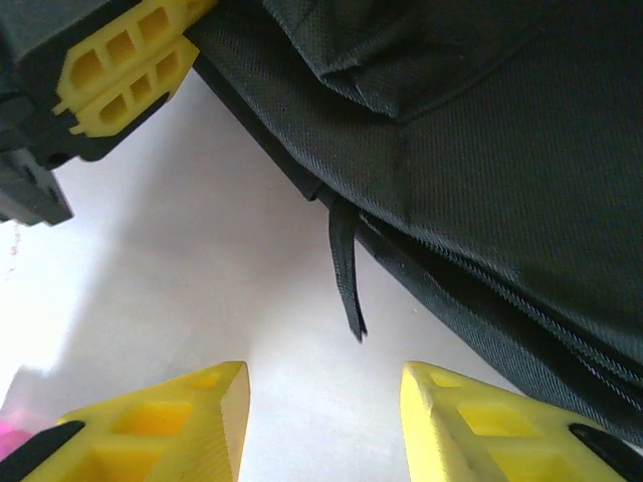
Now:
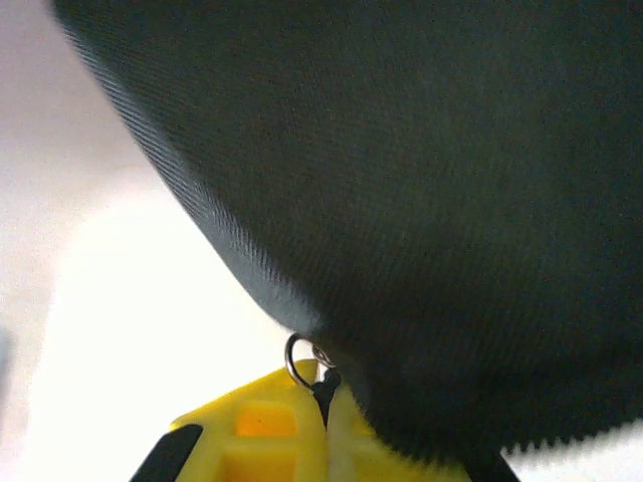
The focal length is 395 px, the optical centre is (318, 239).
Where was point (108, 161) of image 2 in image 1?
[299, 243]
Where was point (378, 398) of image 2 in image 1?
on the gripper
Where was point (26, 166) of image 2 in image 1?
[222, 248]
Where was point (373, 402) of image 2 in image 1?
on the gripper
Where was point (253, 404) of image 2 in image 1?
on the gripper
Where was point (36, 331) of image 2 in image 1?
hidden
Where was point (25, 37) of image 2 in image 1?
[225, 146]
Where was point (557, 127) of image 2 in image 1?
out of view
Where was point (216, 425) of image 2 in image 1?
on the gripper
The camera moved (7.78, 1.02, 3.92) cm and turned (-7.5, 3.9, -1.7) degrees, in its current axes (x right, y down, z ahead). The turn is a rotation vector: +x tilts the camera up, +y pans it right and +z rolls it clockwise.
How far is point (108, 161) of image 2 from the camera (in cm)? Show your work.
In image 1: (299, 243)
Lens distortion: small
Without the rotation = (299, 243) rotated by (7.5, -3.9, 1.7) degrees = (272, 190)
Parallax in x = 272 − 108 = 164 px
Pixels from centre = 272 − 318 = -46 px
Depth = (focal length × move right − pixels from centre × move ahead) / parallax = (395 × 7.78 − (-46) × 3.92) / 164 = (3073.1 − (-180.32)) / 164 = 3253.42 / 164 = 19.8 cm
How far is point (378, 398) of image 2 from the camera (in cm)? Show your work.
In image 1: it moves with the camera, so can't triangulate
Estimated depth ≈ 7.2 cm
